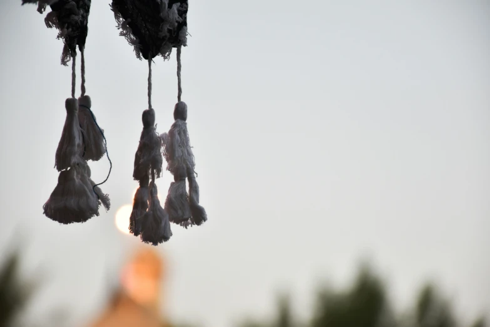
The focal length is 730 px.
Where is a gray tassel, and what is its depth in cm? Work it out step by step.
Position in the image: (180, 171)
Edges: (175, 105), (186, 227)
Span in pixels = √((186 - 175)² + (227 - 105)²) = 122 px
Physical span ≈ 13.5 cm
Depth = focal length · physical span / span in pixels = 730 · 13.5 / 122 = 80.8 cm
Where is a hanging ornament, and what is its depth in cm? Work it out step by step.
Position in the image: (148, 191)
Edges: (149, 59), (151, 243)
Span in pixels = √((151 - 149)² + (243 - 59)²) = 184 px
Physical span ≈ 19.8 cm
Depth = focal length · physical span / span in pixels = 730 · 19.8 / 184 = 78.6 cm
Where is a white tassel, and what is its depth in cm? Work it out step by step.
Position in the image: (70, 138)
Edges: (67, 168), (74, 98)
Span in pixels = √((74 - 67)² + (168 - 98)²) = 70 px
Physical span ≈ 7.4 cm
Depth = focal length · physical span / span in pixels = 730 · 7.4 / 70 = 77.2 cm
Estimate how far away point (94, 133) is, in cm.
78.9
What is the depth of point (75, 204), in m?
0.740
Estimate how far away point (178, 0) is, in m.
0.812
